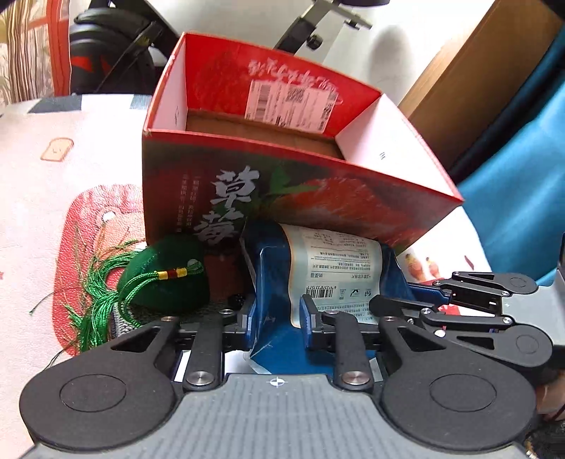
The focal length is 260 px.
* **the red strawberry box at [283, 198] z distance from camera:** 18.6 centimeters
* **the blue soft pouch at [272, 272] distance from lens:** 16.4 centimeters
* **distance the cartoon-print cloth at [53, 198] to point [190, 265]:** 19.2 centimeters
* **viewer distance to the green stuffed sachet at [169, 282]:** 15.3 centimeters
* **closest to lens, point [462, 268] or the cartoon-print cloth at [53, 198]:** The cartoon-print cloth at [53, 198]
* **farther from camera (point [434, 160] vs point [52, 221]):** Point [434, 160]
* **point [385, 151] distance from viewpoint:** 33.6 centimeters
